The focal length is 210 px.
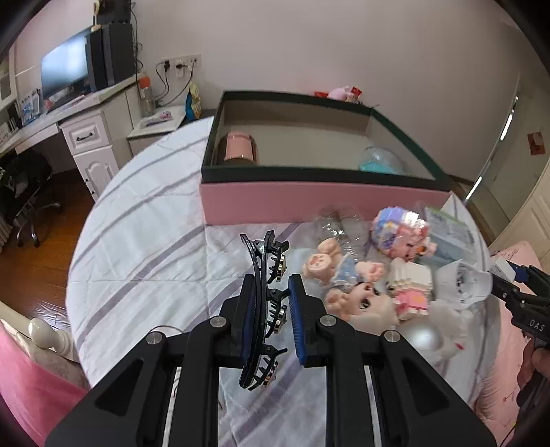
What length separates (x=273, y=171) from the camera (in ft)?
0.501

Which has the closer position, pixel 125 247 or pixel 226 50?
pixel 125 247

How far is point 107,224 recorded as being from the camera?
6.54 inches

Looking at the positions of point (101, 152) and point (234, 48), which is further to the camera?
point (234, 48)

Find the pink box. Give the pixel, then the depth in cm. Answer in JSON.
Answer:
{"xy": [309, 203], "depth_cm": 17.8}

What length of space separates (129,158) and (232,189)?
44.45 inches

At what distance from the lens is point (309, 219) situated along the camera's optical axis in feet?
0.632

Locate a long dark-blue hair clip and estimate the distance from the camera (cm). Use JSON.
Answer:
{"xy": [263, 303], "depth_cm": 10.3}

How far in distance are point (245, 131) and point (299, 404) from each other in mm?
333

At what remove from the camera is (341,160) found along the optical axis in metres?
0.273

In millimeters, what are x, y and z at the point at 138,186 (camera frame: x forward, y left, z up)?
(204, 149, 45)

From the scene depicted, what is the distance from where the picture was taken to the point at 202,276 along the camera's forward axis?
14.8 cm

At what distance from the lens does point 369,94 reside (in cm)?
119.5

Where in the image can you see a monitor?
(65, 69)

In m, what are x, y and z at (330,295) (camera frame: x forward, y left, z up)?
(0.118, -0.036, -0.041)

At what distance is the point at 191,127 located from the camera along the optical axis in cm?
31.0

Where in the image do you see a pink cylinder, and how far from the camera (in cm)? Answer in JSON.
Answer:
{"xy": [239, 148], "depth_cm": 18.7}

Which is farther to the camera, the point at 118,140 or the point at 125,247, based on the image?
the point at 118,140

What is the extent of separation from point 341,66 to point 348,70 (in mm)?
62

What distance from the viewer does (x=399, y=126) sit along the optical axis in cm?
139.7

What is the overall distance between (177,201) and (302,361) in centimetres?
18.2
